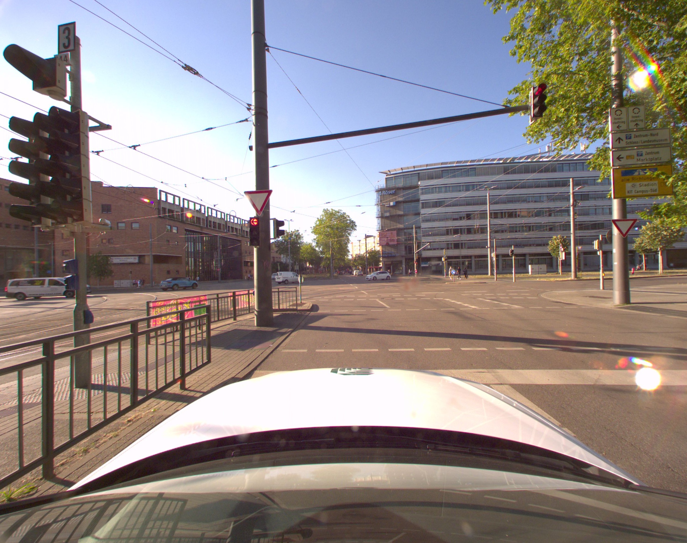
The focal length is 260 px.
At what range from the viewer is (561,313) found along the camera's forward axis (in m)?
8.57

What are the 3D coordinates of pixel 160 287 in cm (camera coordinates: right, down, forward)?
(-2126, 197, 2906)

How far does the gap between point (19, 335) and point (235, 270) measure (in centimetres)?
7292

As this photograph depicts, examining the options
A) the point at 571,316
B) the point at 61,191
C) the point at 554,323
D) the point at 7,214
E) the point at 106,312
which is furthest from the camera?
the point at 7,214

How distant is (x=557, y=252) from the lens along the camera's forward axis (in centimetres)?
4022

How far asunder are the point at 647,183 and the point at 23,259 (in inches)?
3500

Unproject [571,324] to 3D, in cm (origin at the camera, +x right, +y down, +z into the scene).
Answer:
(611, 148, 703)

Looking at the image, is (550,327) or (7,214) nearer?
(550,327)

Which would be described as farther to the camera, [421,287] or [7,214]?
[7,214]

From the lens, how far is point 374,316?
8776 mm

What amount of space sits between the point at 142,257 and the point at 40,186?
226 ft

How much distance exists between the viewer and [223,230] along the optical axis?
76.2m

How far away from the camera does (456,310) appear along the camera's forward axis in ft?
32.3

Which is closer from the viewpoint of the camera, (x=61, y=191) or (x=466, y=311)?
(x=61, y=191)

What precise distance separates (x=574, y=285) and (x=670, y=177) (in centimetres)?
1173

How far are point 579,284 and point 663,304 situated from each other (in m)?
12.3

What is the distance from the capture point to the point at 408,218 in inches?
2497

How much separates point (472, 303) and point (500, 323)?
463cm

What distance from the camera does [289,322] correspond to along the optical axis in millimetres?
7984

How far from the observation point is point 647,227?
26.8 meters

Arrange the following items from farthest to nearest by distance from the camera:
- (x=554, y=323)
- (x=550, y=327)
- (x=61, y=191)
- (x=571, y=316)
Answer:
(x=571, y=316) → (x=554, y=323) → (x=550, y=327) → (x=61, y=191)

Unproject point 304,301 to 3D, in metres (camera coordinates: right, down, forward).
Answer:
(-2.33, 1.67, 13.78)

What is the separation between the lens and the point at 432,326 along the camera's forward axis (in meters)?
7.02
